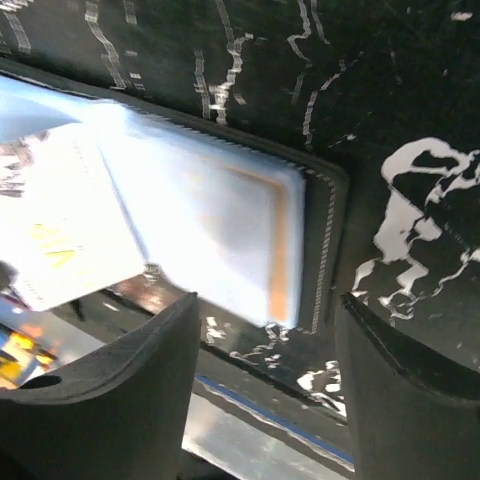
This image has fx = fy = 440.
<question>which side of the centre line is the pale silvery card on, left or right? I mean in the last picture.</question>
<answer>left</answer>
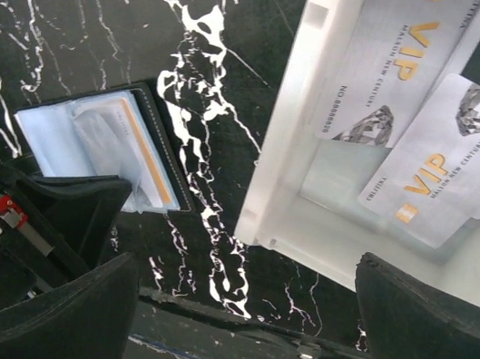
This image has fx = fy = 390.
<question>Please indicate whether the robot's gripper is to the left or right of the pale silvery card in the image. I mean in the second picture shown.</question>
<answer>left</answer>
